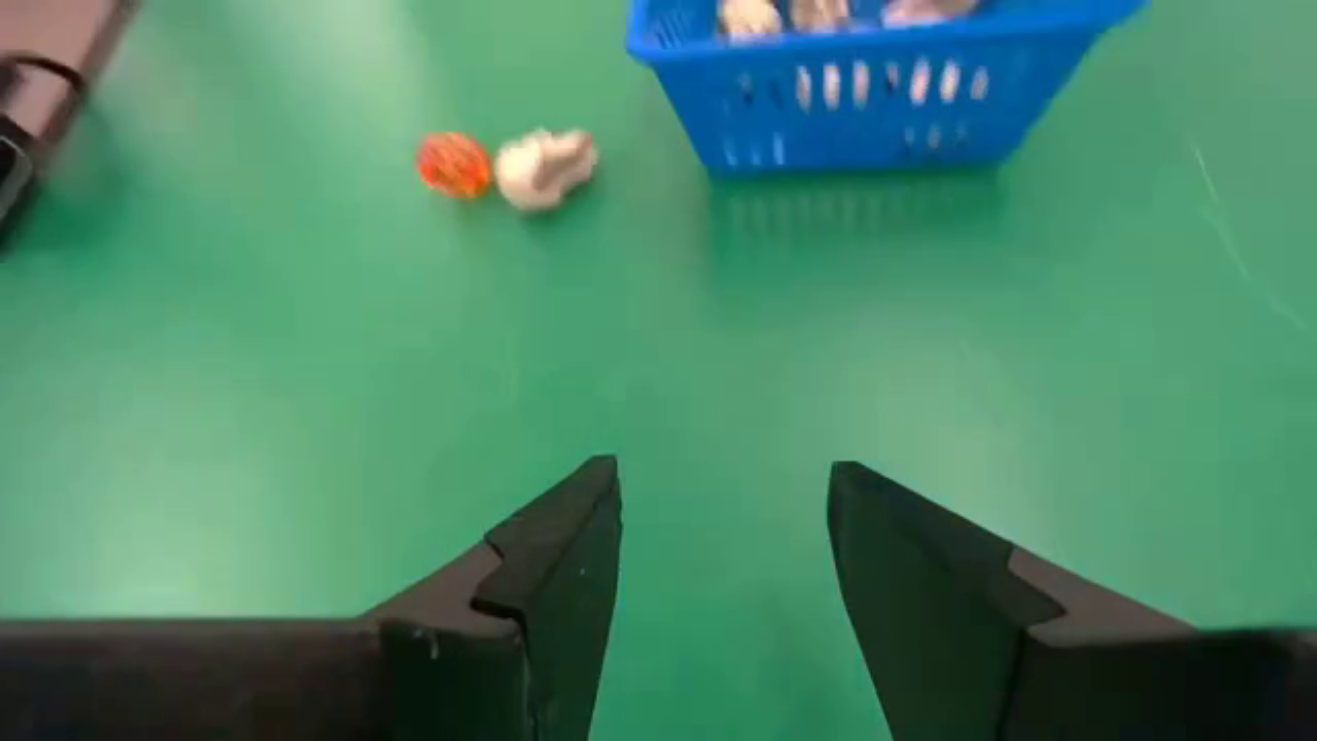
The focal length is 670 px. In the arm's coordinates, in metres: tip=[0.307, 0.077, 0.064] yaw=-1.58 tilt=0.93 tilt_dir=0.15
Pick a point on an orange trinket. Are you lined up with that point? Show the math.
Orange trinket: at (455, 163)
Where the gripper would land if lowered straight down: (756, 568)
Gap right in the image ≈ -0.087 m
Gap up in the image ≈ 0.132 m
Image right, in the arm's axes = (cos(yaw), sin(yaw)) = (cos(-1.58), sin(-1.58)) = (-0.009, -1.000)
Image up, in the arm's axes = (-sin(yaw), cos(yaw)) = (1.000, -0.009)
Move = gap right × image right + gap up × image up = -0.087 × (-0.009, -1.000) + 0.132 × (1.000, -0.009) = (0.133, 0.086) m
Goal = tip + move = (0.307, 0.077) + (0.133, 0.086) = (0.440, 0.163) m
Length of the move = √(0.133² + 0.086²) = 0.158 m
Lined up (within 0.02 m)? 0.158 ≥ 0.02, so no
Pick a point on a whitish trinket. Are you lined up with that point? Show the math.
Whitish trinket: at (540, 167)
Where the gripper would land if lowered straight down: (756, 568)
Gap right in the image ≈ -0.056 m
Gap up in the image ≈ 0.121 m
Image right, in the arm's axes = (cos(yaw), sin(yaw)) = (cos(-1.58), sin(-1.58)) = (-0.009, -1.000)
Image up, in the arm's axes = (-sin(yaw), cos(yaw)) = (1.000, -0.009)
Move = gap right × image right + gap up × image up = -0.056 × (-0.009, -1.000) + 0.121 × (1.000, -0.009) = (0.122, 0.055) m
Goal = tip + move = (0.307, 0.077) + (0.122, 0.055) = (0.429, 0.132) m
Length of the move = √(0.122² + 0.055²) = 0.134 m
Lined up (within 0.02 m)? 0.134 ≥ 0.02, so no
